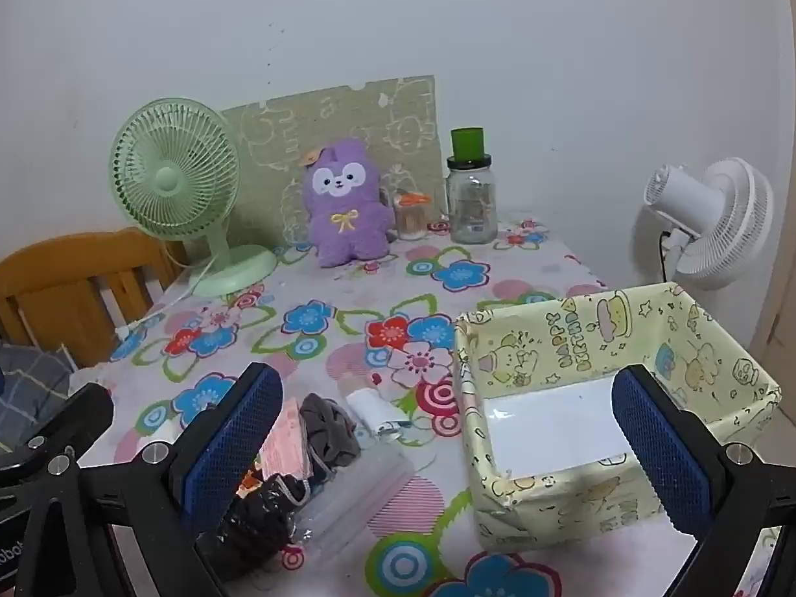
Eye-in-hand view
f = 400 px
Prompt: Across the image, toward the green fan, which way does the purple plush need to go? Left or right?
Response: left

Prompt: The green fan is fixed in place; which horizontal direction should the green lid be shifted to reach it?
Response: left

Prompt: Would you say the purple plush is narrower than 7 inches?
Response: yes

